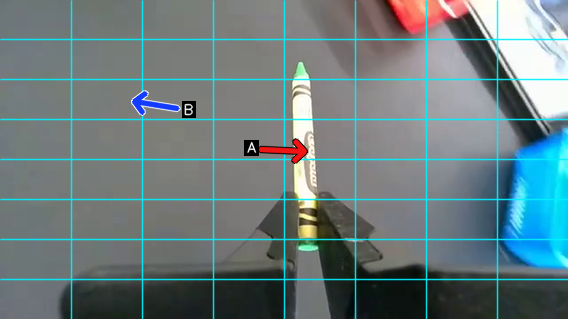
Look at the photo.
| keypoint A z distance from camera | 11.7cm |
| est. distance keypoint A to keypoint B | 16.6cm |
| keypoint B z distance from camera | 22.1cm |
